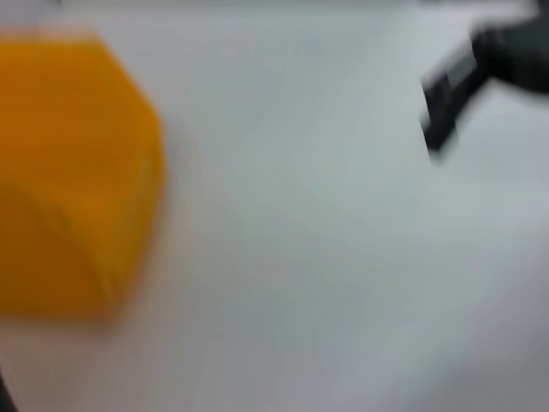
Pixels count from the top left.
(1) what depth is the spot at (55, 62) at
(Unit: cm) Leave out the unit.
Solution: 45.1
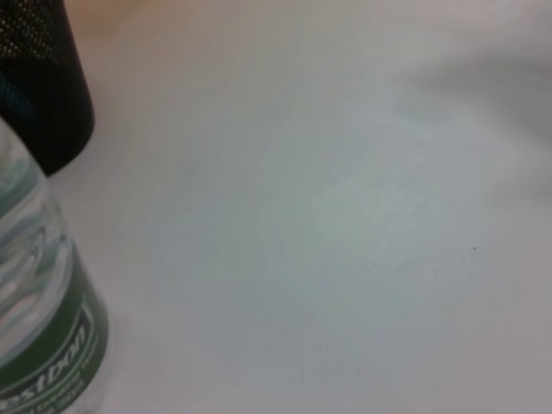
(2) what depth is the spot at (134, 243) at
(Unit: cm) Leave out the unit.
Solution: 23.4
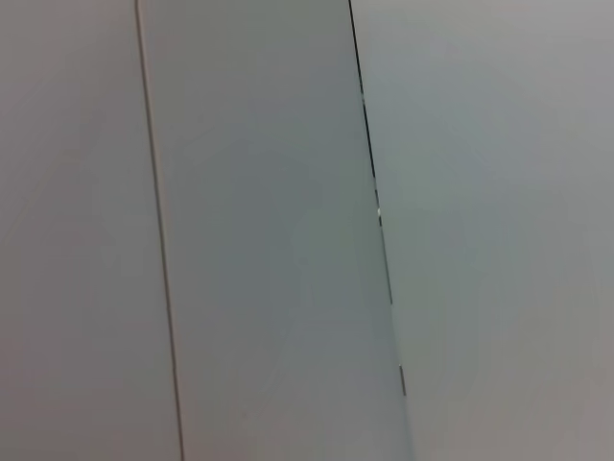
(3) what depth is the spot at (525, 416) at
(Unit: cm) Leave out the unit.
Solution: 71.4
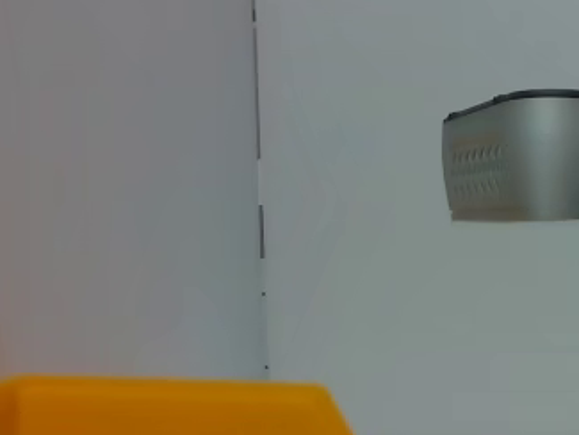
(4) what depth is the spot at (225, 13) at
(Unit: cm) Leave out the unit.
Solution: 84.9
